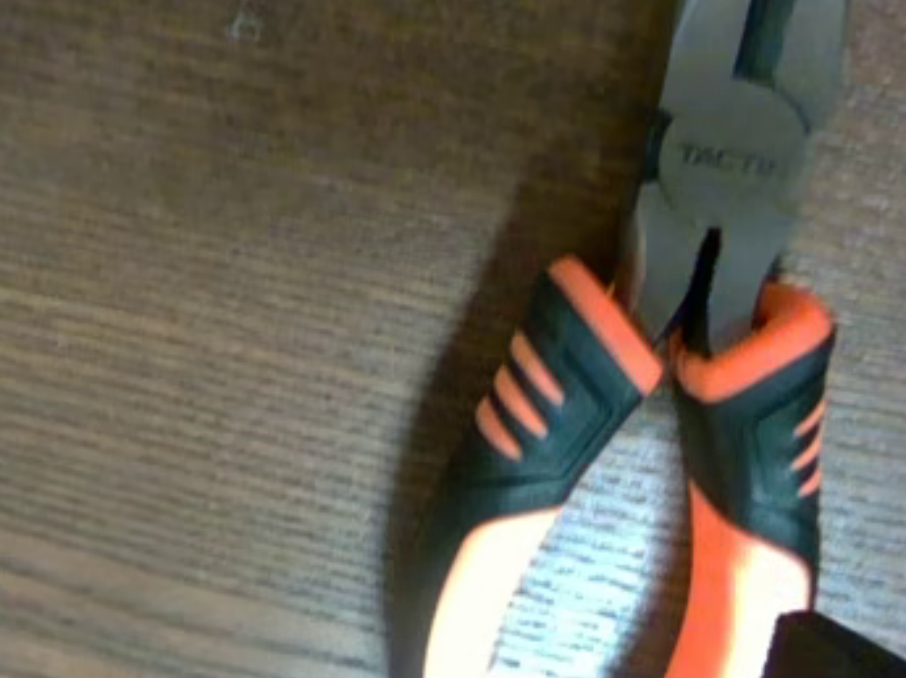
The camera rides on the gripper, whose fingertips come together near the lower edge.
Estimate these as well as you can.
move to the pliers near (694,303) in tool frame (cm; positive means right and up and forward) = +4.3, +3.2, +2.5
